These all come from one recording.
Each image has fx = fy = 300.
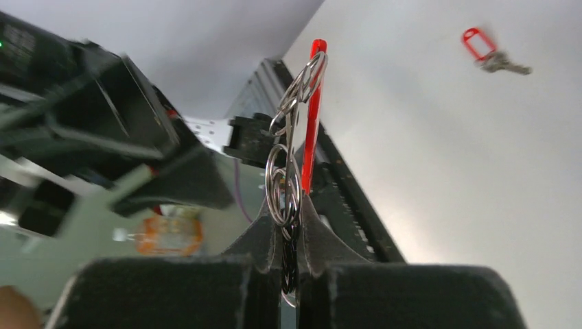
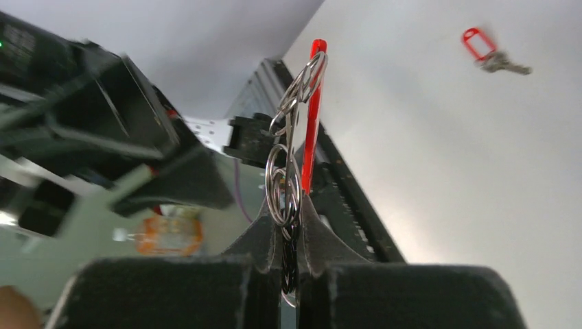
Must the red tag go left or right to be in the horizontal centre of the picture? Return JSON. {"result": "left"}
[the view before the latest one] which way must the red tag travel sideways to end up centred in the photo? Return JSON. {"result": "left"}
